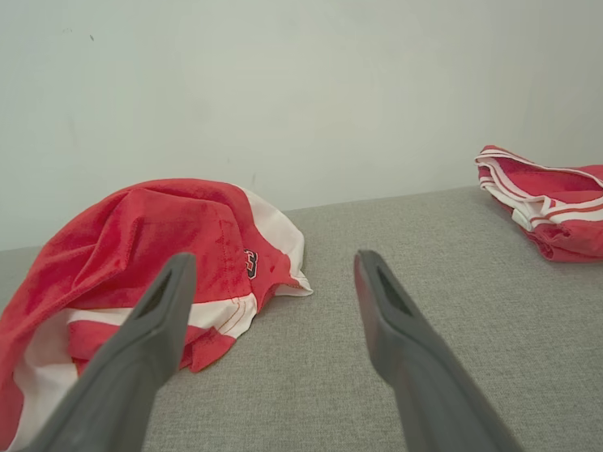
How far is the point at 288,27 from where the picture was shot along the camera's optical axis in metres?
0.566

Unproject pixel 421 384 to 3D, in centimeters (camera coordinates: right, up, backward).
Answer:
(2.2, -2.8, -7.0)

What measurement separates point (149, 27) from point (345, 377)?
564mm

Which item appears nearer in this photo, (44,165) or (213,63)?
(213,63)

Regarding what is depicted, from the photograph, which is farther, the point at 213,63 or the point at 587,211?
the point at 213,63

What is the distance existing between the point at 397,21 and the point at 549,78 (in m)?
0.228

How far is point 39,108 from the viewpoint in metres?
0.624

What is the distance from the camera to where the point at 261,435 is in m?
0.203

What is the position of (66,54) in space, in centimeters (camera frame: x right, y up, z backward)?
(-35.2, 25.7, -59.3)

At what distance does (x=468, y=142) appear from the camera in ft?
1.989

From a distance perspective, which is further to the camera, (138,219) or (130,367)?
(138,219)

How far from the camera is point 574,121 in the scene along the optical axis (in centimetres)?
58.6

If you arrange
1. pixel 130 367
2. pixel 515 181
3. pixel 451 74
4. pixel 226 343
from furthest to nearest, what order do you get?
1. pixel 451 74
2. pixel 515 181
3. pixel 226 343
4. pixel 130 367

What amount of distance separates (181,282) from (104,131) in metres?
0.630

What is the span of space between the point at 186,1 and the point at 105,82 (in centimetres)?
17.2

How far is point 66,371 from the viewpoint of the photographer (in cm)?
21.2

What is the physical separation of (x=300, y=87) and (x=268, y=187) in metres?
0.160

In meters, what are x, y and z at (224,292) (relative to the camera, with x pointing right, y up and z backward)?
(-0.058, -0.049, -0.291)

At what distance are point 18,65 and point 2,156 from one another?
159mm

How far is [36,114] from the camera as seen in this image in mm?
629

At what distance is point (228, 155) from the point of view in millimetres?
636

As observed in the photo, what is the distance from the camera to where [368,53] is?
57.2 cm

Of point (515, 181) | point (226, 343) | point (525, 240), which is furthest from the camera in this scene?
point (515, 181)
